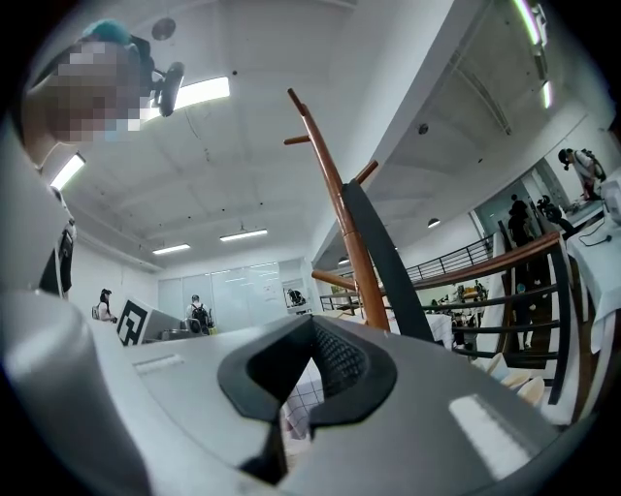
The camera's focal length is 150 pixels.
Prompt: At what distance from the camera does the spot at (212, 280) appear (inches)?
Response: Looks like 157.8 in.

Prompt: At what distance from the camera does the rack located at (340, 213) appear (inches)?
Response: Looks like 10.0 in.

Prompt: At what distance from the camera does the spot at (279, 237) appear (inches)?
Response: Looks like 194.5 in.

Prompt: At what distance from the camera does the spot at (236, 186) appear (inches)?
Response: Looks like 117.6 in.

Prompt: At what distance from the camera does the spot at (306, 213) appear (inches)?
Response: Looks like 175.8 in.

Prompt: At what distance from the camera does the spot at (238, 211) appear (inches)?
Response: Looks like 149.0 in.

